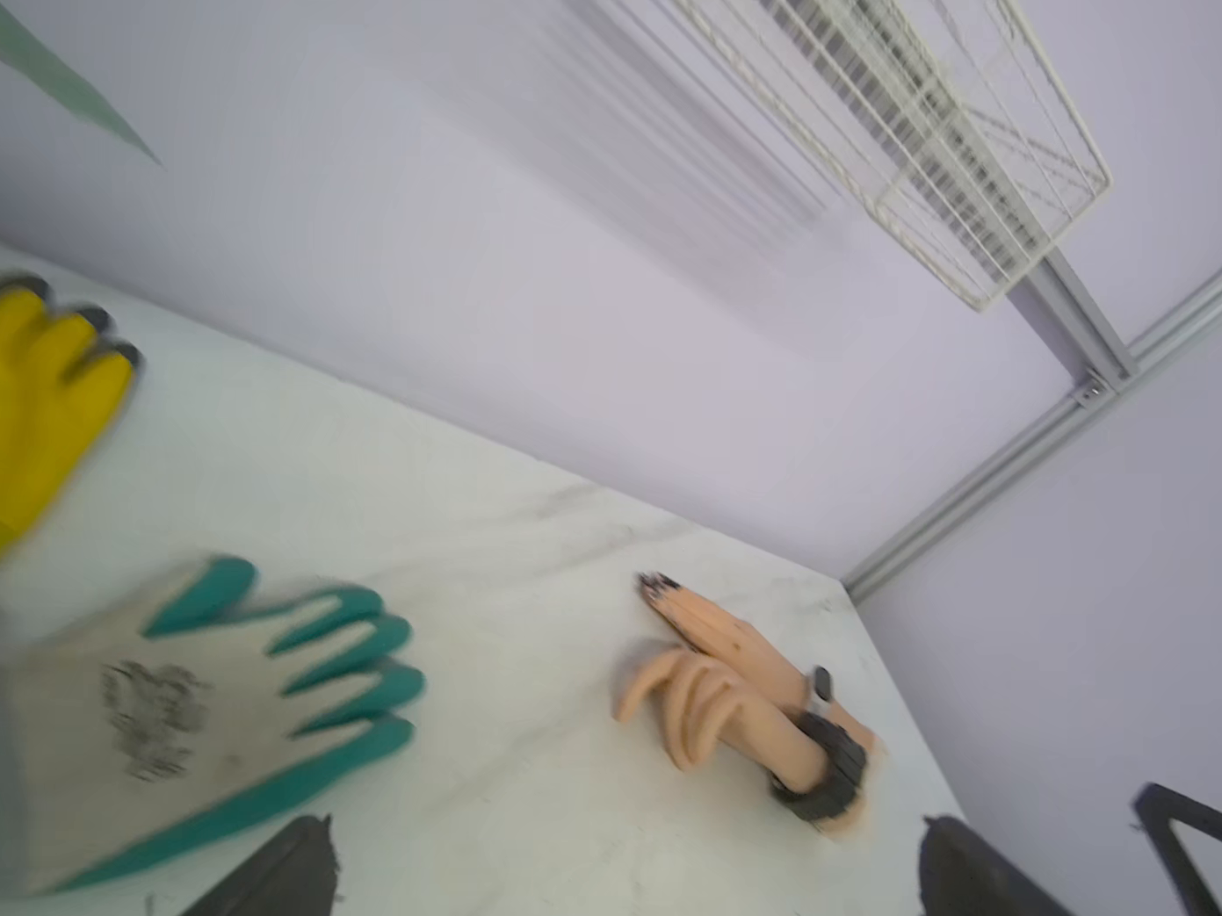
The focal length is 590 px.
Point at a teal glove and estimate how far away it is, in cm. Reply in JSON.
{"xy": [191, 715], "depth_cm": 24.6}
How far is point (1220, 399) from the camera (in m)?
0.61
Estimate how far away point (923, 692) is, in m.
0.77
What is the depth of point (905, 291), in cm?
55.5
